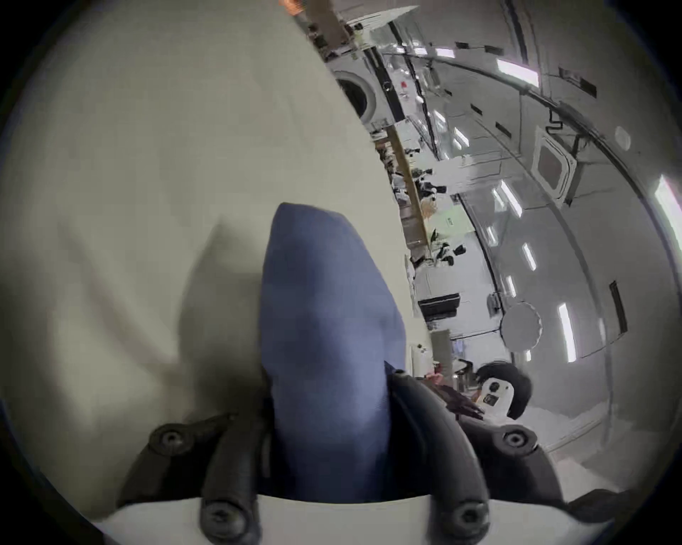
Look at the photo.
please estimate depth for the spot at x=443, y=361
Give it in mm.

3354

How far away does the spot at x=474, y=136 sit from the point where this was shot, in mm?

5186

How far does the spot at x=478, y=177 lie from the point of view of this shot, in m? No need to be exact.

5.36

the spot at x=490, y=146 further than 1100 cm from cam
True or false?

false

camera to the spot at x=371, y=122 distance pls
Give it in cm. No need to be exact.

114

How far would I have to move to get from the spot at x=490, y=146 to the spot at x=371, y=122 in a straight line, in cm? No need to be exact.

701

